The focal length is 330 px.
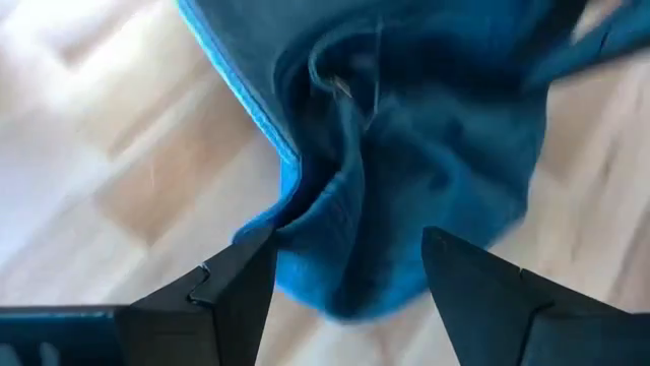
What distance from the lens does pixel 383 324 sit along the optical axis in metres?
0.170

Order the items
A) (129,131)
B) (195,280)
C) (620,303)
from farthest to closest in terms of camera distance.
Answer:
(620,303)
(129,131)
(195,280)

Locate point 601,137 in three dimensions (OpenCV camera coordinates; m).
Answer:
(0.182, -0.032, 0.216)

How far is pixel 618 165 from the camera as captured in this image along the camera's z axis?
0.214 m

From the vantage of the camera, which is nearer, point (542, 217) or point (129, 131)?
point (129, 131)

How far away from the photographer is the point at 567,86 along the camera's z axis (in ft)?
0.716

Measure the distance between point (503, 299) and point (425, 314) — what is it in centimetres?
11.8

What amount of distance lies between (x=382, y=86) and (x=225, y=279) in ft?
0.450

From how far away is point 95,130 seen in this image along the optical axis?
0.535 feet

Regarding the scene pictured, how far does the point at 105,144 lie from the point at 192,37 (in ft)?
0.241

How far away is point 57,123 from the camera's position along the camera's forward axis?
16.1cm

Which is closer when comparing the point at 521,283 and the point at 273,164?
the point at 521,283

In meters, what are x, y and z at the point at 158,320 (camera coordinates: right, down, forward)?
(-0.022, 0.017, 0.042)

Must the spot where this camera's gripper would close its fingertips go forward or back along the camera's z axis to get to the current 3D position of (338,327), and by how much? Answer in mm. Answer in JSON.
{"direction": "forward", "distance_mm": 56}

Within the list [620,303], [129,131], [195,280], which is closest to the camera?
[195,280]

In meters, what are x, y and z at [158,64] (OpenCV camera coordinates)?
(-0.090, -0.065, 0.174)

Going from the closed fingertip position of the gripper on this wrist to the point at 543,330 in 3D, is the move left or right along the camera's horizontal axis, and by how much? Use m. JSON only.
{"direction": "right", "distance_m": 0.028}

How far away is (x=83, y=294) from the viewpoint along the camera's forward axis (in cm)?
15.0

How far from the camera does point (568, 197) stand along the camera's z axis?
0.666 feet

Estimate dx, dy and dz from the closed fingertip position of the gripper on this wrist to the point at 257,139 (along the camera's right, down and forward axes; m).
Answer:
(-0.047, -0.044, 0.066)

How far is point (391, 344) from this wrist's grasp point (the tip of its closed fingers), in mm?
89

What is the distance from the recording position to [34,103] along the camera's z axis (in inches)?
6.32

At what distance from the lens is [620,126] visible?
0.721 feet

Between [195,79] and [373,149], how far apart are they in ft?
0.335

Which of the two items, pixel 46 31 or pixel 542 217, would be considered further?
pixel 542 217

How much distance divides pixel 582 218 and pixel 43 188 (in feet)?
0.978

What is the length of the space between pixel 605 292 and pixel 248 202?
21.7cm
